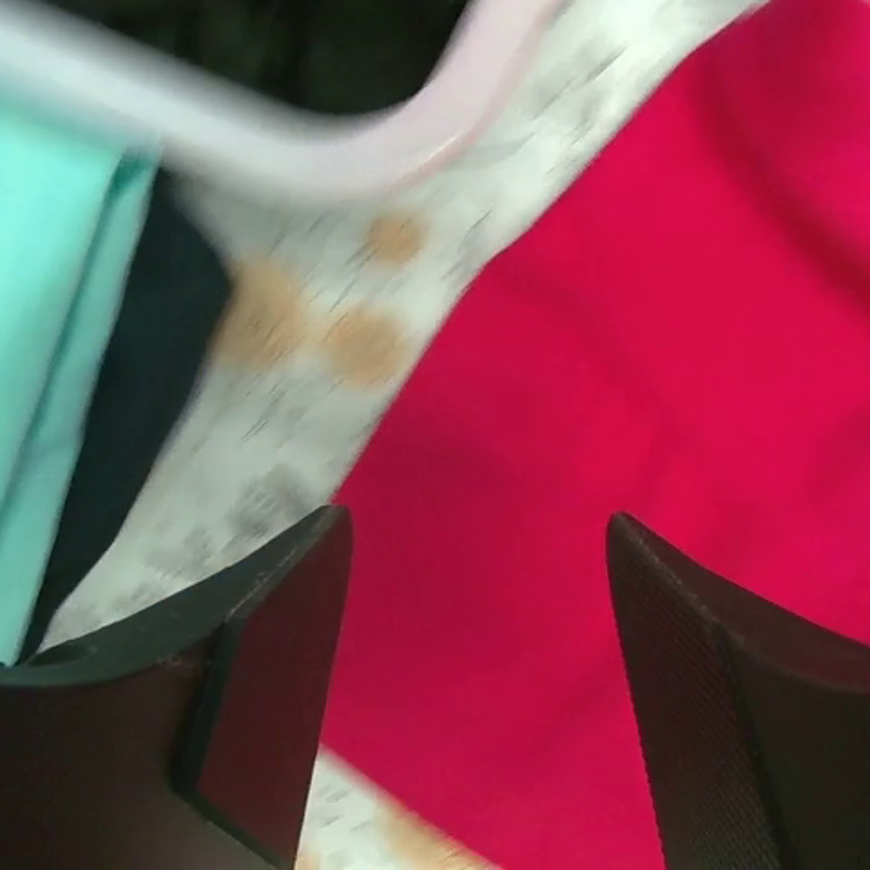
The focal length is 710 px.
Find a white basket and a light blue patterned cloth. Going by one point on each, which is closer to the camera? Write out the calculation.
White basket: at (212, 127), depth ≈ 14.1 cm
Light blue patterned cloth: at (28, 203), depth ≈ 19.0 cm
Compare the depths: 14.1 < 19.0
Closer: white basket
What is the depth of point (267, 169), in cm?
13.8
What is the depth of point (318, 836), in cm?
23.6
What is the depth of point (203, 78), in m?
0.225
